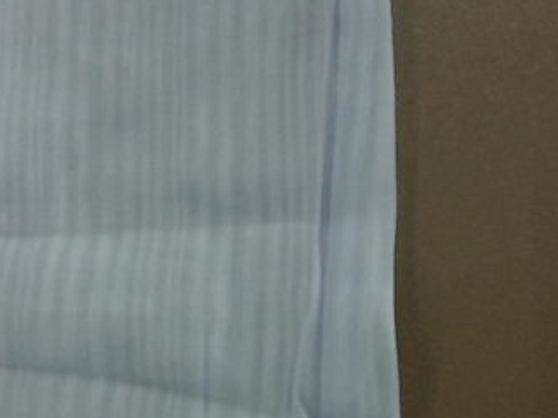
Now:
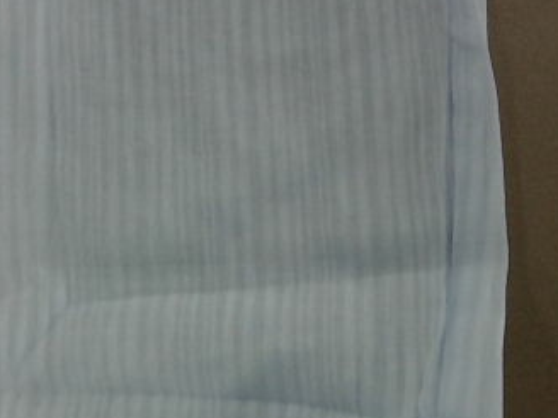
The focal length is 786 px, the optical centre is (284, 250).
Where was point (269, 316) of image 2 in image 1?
[101, 270]
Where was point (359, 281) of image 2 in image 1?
[215, 231]
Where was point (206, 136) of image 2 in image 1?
[41, 48]
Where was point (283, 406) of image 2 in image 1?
[110, 385]
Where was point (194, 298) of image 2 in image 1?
[10, 243]
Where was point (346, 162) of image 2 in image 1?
[208, 86]
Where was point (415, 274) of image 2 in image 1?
[283, 225]
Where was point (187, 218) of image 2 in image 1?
[10, 145]
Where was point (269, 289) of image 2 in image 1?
[104, 236]
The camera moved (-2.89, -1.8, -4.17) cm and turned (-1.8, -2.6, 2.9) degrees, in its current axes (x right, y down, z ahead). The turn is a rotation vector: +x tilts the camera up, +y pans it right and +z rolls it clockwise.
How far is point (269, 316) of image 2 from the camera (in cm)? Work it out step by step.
Same point in image 1: (101, 270)
Lens distortion: small
Corrected for the turn = (101, 270) rotated by (1.8, 2.6, -2.9) degrees = (139, 253)
Disparity in x = 139 - 269 = -130 px
Pixels from centre = 139 - 284 = -145 px
Depth = (focal length * move right - pixels from centre * move ahead) / disparity = (786 * (-2.89) - (-145) * (-4.17)) / (-130) = (-2271.54 - 604.65) / (-130) = -2876.19 / (-130) = 22.1 cm
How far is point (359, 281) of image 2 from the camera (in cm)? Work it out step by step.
Same point in image 1: (215, 231)
Lens distortion: small
Corrected for the turn = (215, 231) rotated by (1.8, 2.6, -2.9) degrees = (249, 209)
Disparity in x = 249 - 359 = -110 px
Pixels from centre = 249 - 284 = -35 px
Depth = (focal length * move right - pixels from centre * move ahead) / disparity = (786 * (-2.89) - (-35) * (-4.17)) / (-110) = (-2271.54 - 145.95) / (-110) = -2417.49 / (-110) = 22.0 cm
